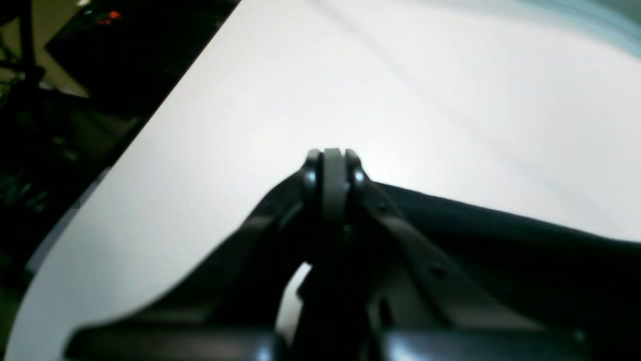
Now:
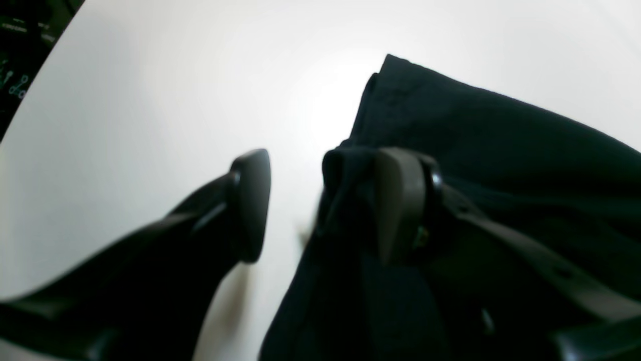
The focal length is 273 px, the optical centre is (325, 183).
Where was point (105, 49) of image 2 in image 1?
[87, 253]
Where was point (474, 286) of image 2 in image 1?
on the gripper
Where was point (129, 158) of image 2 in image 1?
out of view
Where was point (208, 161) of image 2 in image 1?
out of view
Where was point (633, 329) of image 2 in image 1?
on the gripper
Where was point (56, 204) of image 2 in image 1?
out of view
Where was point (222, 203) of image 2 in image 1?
on the gripper
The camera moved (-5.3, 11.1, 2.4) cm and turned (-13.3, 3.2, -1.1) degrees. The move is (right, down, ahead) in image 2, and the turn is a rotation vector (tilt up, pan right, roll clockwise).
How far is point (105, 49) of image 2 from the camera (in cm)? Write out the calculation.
In image 1: (87, 253)
Lens distortion: small
With the camera's turn undone = (87, 253) rotated by (13.3, -3.2, 1.1) degrees = (66, 185)
Parallax in y = 185 − 49 = 136 px
Pixels from centre = 185 − 183 = 2 px
Depth = (focal length × move down − pixels from centre × move ahead) / parallax = (273 × 11.1 − 2 × 2.4) / 136 = (3030.3 − 4.8) / 136 = 3025.5 / 136 = 22.2 cm
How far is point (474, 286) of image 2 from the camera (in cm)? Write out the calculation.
In image 1: it moves with the camera, so can't triangulate
Depth by eye ≈ 6.9 cm
